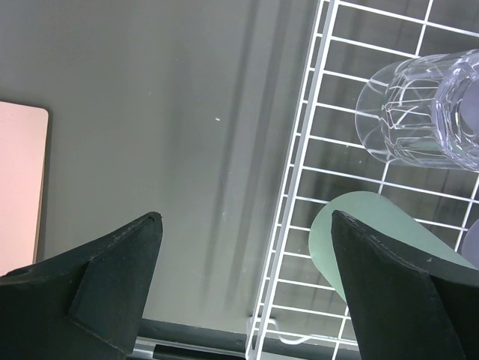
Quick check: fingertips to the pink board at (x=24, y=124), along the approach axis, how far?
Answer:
131 mm
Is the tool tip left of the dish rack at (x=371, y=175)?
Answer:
yes
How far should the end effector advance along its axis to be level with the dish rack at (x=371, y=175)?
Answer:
114 mm
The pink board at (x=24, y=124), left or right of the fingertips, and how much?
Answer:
left by 207 mm
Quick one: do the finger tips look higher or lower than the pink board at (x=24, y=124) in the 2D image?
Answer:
lower
